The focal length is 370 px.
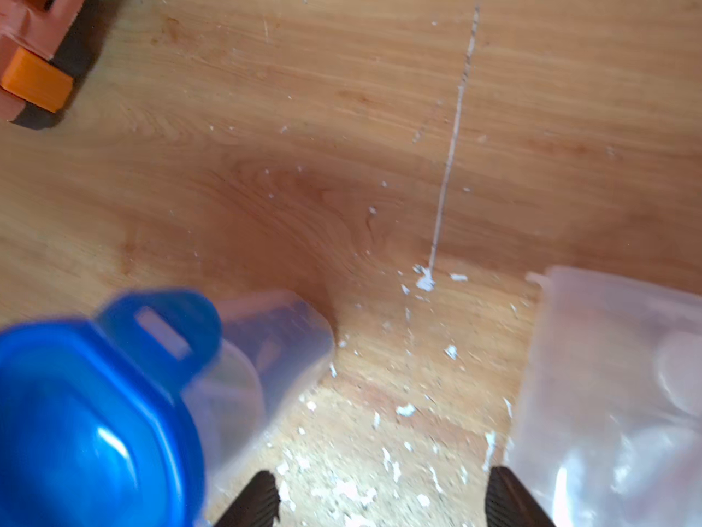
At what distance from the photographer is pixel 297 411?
0.816ft

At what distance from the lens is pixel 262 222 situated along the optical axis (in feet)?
0.913

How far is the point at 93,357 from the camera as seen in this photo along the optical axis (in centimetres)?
11.1

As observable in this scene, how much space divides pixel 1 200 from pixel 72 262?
113 millimetres

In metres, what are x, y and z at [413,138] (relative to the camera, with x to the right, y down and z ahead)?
(0.043, -0.078, 0.247)

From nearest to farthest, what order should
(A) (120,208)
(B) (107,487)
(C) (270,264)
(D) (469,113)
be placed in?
(B) (107,487), (D) (469,113), (C) (270,264), (A) (120,208)

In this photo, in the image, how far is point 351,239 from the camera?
253mm

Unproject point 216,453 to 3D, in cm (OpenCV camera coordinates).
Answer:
(-4.3, 5.8, 12.2)

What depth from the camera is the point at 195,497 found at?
11.2 centimetres

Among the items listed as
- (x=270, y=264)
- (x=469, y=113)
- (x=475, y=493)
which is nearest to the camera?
(x=475, y=493)

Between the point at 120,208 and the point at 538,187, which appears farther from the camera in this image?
the point at 120,208

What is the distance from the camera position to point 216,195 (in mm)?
296

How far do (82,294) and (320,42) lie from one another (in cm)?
27.3

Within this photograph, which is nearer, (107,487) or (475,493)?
(107,487)

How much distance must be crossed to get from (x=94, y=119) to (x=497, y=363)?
0.384 meters

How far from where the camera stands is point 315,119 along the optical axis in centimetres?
27.5

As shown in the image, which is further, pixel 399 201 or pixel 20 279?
pixel 20 279

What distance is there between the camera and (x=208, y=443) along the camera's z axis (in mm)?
119

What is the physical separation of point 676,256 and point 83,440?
270 mm

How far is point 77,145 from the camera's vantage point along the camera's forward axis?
355 mm

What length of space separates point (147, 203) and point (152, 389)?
24.6cm

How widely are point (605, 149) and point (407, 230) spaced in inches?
4.89

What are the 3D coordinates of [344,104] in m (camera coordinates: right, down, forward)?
(-0.003, -0.105, 0.268)
